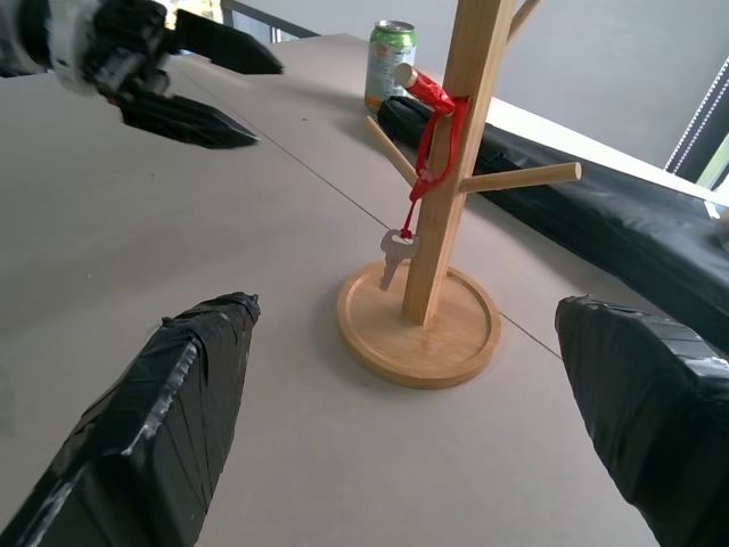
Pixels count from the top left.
- the red keychain distance from viewpoint (cm): 22.9
- the spot at pixel [402, 73] z distance from camera (cm): 19.4
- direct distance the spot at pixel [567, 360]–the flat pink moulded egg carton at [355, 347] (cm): not in frame
- wooden stand (x, y): [435, 244]
- est. distance the spot at pixel [648, 189] to the spot at pixel [674, 315] (cm): 16.7
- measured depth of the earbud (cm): no earbud in view
